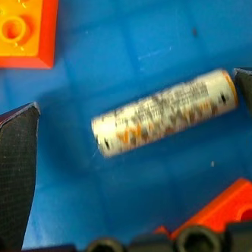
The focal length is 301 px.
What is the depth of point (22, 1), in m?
0.10
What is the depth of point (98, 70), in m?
0.11
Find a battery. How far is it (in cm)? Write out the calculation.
Pixel: (164, 111)
Opposite edges: (95, 140), (234, 86)
Size in the image = sqrt((234 - 95)^2 + (140 - 86)^2) = 149 px
Real size ≈ 4.8 cm
Depth = focal length * real size / size in the image = 301 * 4.8 / 149 = 9.7 cm
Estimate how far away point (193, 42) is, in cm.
11.0
